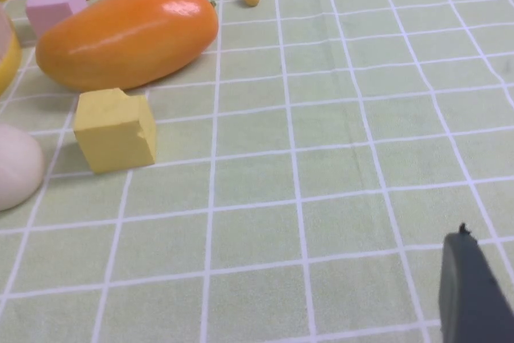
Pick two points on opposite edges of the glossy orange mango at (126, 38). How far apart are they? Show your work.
Actual size ≈ 12.1 cm
Edge pixels: (45, 73), (211, 4)
Apparent size = √((211 - 45)² + (73 - 4)²) = 180 px
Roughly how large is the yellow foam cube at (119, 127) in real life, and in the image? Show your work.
Actual size ≈ 4.6 cm
Edge pixels: (75, 135), (155, 122)
Apparent size = √((155 - 75)² + (135 - 122)²) = 81 px
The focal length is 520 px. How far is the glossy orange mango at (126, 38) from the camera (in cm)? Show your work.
Distance = focal length · actual size / apparent size = 520 · 12.1 / 180 = 35.0 cm
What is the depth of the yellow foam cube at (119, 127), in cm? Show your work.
Distance = focal length · actual size / apparent size = 520 · 4.6 / 81 = 29.5 cm
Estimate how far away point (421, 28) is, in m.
0.406
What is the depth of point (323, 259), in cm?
25.9
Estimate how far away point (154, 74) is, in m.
0.362
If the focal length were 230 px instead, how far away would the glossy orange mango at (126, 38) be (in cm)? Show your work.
Distance = focal length · actual size / apparent size = 230 · 12.1 / 180 = 15.5 cm
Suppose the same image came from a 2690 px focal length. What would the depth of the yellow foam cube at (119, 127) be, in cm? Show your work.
Distance = focal length · actual size / apparent size = 2690 · 4.6 / 81 = 152.8 cm
